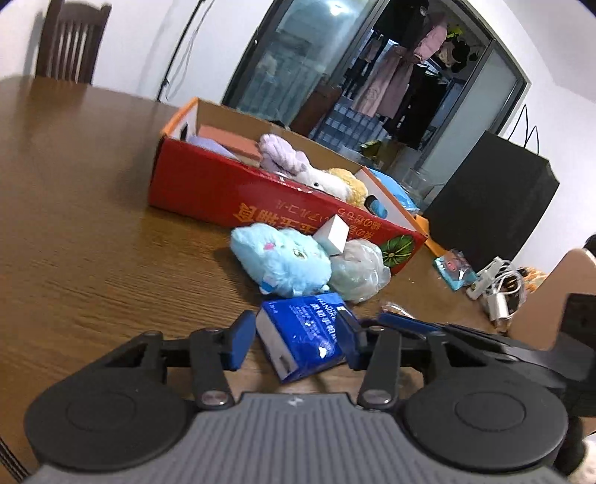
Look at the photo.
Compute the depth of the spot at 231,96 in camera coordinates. 166.2 centimeters
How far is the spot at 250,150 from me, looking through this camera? 38.5 centimeters
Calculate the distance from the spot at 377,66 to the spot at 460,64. 99.9 centimeters
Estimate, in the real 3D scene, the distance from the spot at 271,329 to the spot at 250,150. 29.0 centimeters
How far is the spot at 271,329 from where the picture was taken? 17.9 centimeters
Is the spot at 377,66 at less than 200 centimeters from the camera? no
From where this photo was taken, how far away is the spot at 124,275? 17.0 centimeters
